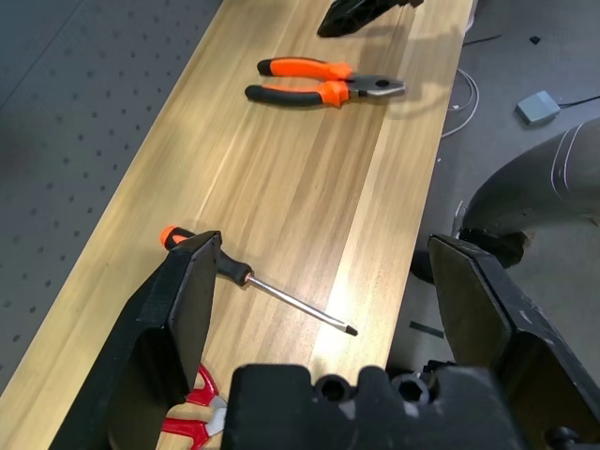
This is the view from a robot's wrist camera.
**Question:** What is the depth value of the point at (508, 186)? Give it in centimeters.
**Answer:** 41.7

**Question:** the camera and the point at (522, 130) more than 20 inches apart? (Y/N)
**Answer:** Y

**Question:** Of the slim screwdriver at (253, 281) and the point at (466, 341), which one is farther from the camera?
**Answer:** slim screwdriver at (253, 281)

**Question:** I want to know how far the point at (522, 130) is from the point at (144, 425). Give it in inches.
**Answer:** 43.4

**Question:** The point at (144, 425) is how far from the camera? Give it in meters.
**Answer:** 0.076

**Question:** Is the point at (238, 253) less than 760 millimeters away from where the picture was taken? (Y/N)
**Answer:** Y

